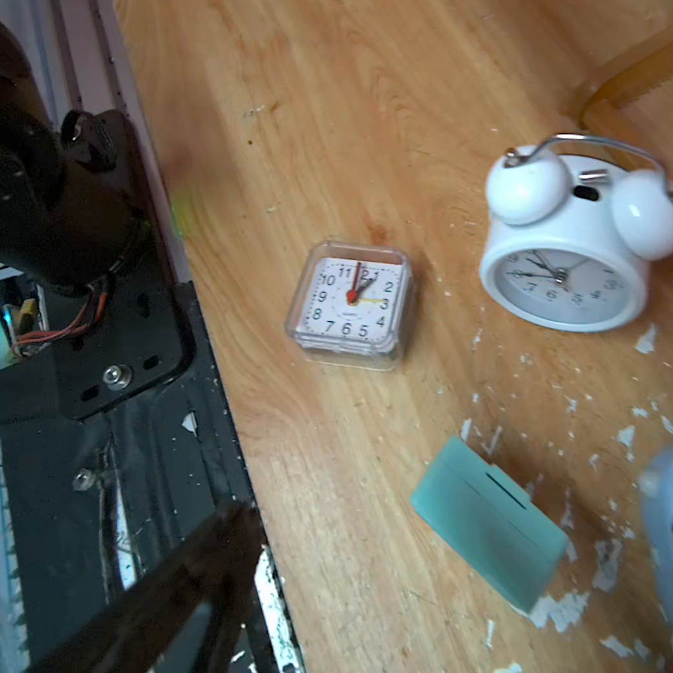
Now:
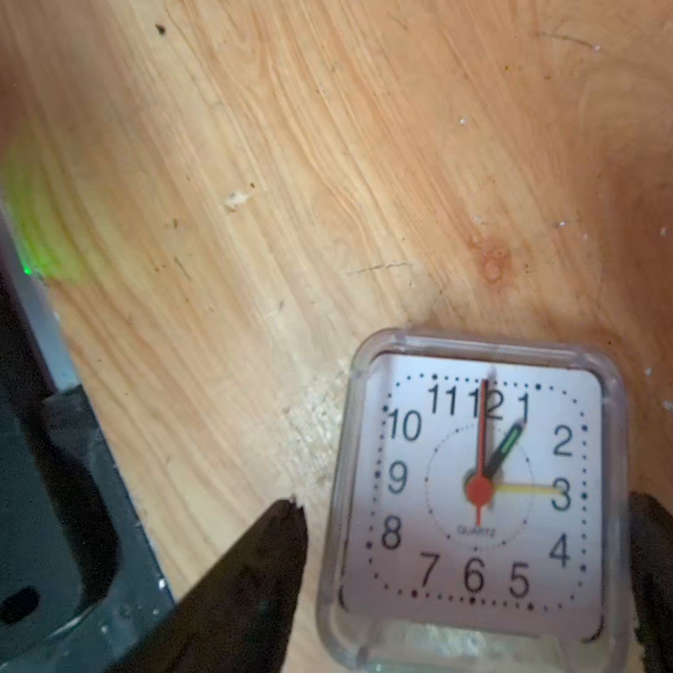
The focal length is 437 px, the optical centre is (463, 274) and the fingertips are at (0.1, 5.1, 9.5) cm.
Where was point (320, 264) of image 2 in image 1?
[304, 233]
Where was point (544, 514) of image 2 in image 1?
[377, 310]
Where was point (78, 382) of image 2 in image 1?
[190, 279]
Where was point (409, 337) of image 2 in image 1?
[331, 243]
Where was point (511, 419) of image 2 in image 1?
[369, 278]
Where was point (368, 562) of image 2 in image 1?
[306, 323]
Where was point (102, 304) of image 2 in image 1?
[206, 248]
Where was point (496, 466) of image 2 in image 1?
[360, 292]
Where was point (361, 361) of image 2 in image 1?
[313, 258]
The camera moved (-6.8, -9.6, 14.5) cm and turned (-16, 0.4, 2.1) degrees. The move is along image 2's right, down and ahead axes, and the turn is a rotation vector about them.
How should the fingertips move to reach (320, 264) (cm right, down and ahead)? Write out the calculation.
Same point in image 1: (304, 233)
Lens distortion: small
With the camera's turn undone = (304, 233) rotated by (16, -0.4, -2.1) degrees = (286, 109)
Shift in y = 109 - 264 = -155 px
Pixels from centre = 109 - 274 = -165 px
Depth = (focal length * move down - pixels from centre * move ahead) / shift = (437 * (-9.6) - (-165) * 14.5) / (-155) = (-4195.2 - (-2392.5)) / (-155) = -1802.7 / (-155) = 11.6 cm
Right of the camera = (x - centre x) * depth / focal length = (320 - 463) * 11.6 / 437 = -3.8 cm
Down from the camera = (y - centre y) * depth / focal length = (264 - 274) * 11.6 / 437 = -0.3 cm
Offset = (right, down, depth) - fingertips = (-3.8, -0.3, 11.6) - (0.1, 5.1, 9.5) = (-3.9, -5.4, 2.1) cm
Between the fingers? no
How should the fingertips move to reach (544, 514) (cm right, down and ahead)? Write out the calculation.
Same point in image 1: (377, 310)
Lens distortion: small
With the camera's turn undone = (377, 310) rotated by (16, -0.4, -2.1) degrees = (372, 190)
Shift in y = 190 - 514 = -324 px
Pixels from centre = 190 - 274 = -84 px
Depth = (focal length * move down - pixels from centre * move ahead) / shift = (437 * (-9.6) - (-84) * 14.5) / (-324) = (-4195.2 - (-1218)) / (-324) = -2977.2 / (-324) = 9.2 cm
Right of the camera: about 1.7 cm
Down from the camera: about 4.7 cm
Offset = (right, down, depth) - fingertips = (1.7, 4.7, 9.2) - (0.1, 5.1, 9.5) = (1.6, -0.4, -0.3) cm
Between the fingers? yes
